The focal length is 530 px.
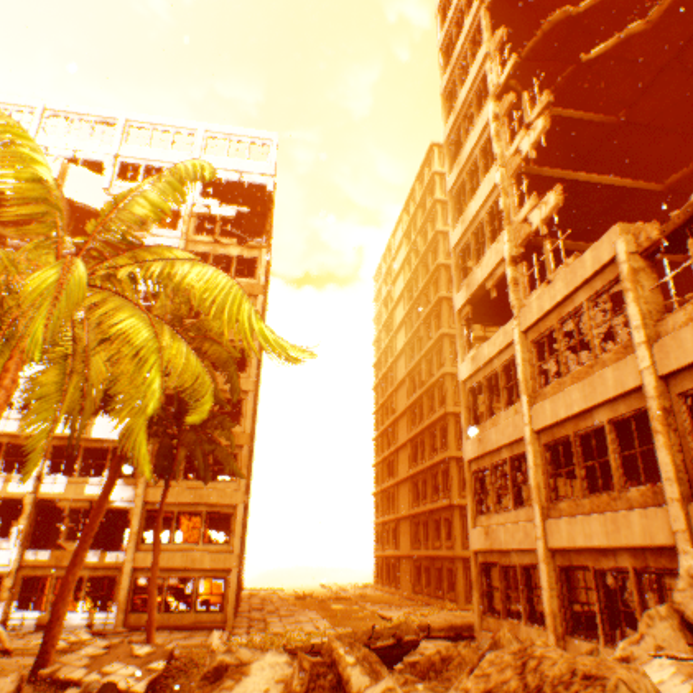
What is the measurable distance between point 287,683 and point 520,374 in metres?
10.3

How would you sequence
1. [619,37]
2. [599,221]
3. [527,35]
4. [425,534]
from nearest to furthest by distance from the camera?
[619,37]
[599,221]
[527,35]
[425,534]

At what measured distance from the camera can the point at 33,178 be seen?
26.5 feet

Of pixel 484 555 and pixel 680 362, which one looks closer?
pixel 680 362

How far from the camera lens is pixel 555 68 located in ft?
80.6

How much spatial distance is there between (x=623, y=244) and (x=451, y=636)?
46.9 ft

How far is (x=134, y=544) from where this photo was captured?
85.2ft

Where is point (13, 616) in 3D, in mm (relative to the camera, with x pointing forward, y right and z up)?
(24376, -14923, -12098)

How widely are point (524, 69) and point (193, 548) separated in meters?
28.3

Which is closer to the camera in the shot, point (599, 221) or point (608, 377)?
point (608, 377)

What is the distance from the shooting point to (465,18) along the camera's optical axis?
23476mm

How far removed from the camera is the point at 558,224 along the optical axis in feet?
69.5

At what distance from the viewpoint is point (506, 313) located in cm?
2163

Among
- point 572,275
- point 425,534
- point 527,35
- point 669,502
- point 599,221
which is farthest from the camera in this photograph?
point 425,534

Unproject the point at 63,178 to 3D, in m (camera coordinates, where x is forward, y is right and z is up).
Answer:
(37.83, -20.27, 12.12)

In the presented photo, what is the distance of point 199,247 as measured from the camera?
3237 centimetres

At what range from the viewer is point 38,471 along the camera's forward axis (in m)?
26.3

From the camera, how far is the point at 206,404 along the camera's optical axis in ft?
31.0

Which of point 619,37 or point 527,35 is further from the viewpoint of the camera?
point 527,35

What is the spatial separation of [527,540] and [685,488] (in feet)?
19.8

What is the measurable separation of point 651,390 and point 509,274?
7.29 m

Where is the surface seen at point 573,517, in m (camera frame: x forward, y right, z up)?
(12.50, 5.39, -4.03)

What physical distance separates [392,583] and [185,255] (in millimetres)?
46158
